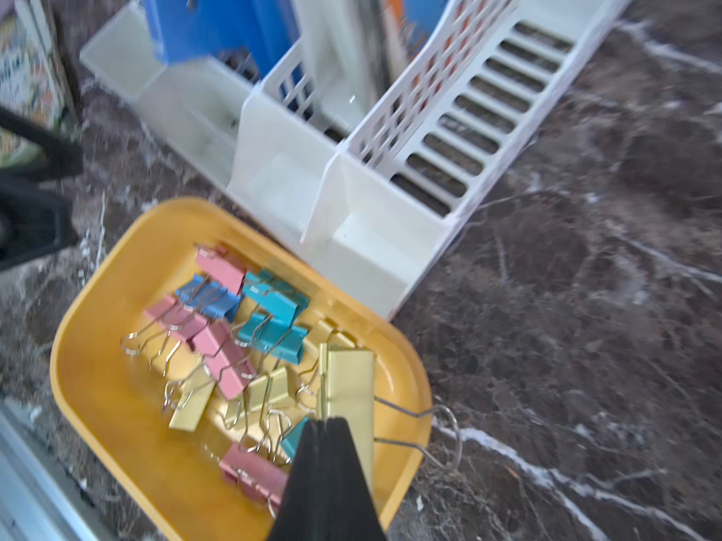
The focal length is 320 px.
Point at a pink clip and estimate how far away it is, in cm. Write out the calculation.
Position in the image: (217, 262)
Opposite edges: (197, 247), (243, 282)
Span in the image = sqrt((243 - 197)^2 + (282 - 247)^2) = 58 px
Physical span: about 5.0 cm
Distance from the camera = focal length * physical span / span in the image = 320 * 5.0 / 58 = 27.6 cm
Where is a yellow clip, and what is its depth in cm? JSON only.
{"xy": [280, 399], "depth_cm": 23.6}
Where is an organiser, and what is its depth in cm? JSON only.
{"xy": [366, 194], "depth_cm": 22.0}
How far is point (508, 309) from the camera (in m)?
0.246
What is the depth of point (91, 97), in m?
0.386
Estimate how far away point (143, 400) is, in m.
0.258
